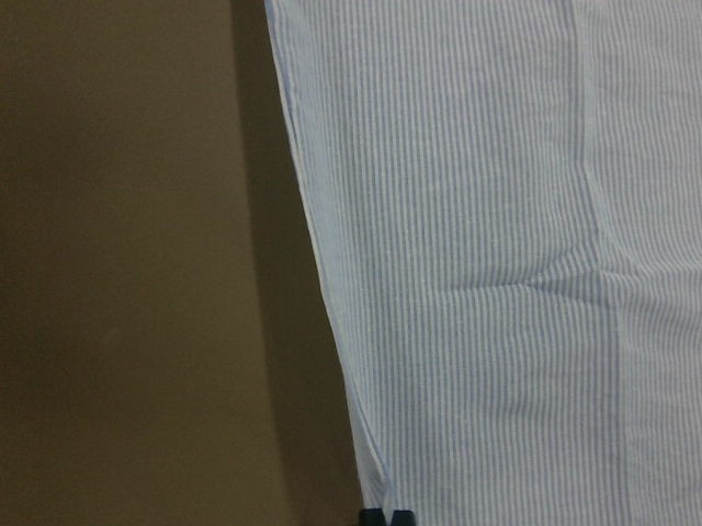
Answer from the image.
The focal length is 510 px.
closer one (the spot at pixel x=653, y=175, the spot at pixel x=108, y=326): the spot at pixel x=108, y=326
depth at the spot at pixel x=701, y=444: 20.6 centimeters
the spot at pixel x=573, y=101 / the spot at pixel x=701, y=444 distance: 14.9 centimeters
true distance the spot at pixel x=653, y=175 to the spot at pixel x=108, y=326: 22.1 centimeters
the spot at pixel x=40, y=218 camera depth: 17.7 centimeters
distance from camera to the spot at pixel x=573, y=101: 20.9 centimeters
